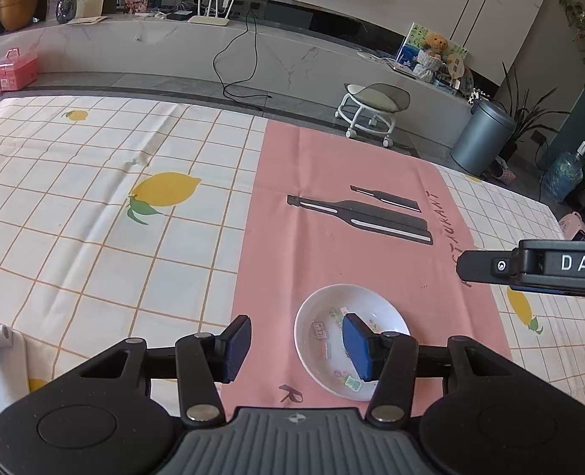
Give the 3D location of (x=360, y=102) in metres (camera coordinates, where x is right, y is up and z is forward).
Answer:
(0.295, 0.588, 1.261)

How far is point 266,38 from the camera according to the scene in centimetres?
127.2

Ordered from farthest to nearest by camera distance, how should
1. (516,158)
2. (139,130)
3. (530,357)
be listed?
(516,158), (139,130), (530,357)

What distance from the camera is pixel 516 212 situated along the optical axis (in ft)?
1.614

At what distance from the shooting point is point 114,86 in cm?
122.3

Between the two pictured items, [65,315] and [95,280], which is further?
[95,280]

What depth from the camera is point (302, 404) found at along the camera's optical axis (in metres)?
0.192

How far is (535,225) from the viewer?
48.6cm

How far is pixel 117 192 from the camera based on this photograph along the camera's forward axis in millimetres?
273

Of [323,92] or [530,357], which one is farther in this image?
[323,92]

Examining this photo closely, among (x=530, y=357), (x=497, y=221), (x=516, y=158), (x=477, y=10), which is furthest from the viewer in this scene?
(x=516, y=158)

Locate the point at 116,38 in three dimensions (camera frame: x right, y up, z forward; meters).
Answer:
(-0.901, 1.022, 1.185)

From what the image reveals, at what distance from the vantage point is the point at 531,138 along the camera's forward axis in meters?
1.807

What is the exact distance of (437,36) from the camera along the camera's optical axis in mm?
1358

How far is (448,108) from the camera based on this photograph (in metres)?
1.483

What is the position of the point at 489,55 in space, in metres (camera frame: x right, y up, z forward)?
(1.202, 1.130, 1.415)

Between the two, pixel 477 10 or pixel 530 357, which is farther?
pixel 477 10

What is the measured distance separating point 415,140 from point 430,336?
1.553m

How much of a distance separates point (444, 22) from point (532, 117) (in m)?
0.837

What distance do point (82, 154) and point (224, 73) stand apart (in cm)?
132.3

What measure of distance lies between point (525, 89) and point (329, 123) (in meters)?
1.497

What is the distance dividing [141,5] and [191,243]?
180.6 cm

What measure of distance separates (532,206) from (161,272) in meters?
0.710
